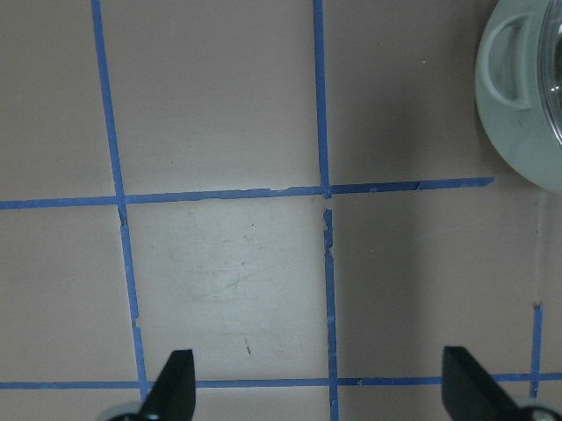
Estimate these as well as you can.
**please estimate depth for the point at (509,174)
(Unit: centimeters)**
44.7 centimeters.

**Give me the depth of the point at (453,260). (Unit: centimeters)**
46.8 centimeters.

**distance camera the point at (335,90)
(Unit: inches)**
17.4 inches.

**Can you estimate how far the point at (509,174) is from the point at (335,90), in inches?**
8.4 inches.

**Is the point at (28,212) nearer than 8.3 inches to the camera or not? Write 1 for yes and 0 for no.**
0

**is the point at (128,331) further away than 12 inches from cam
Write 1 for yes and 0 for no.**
1

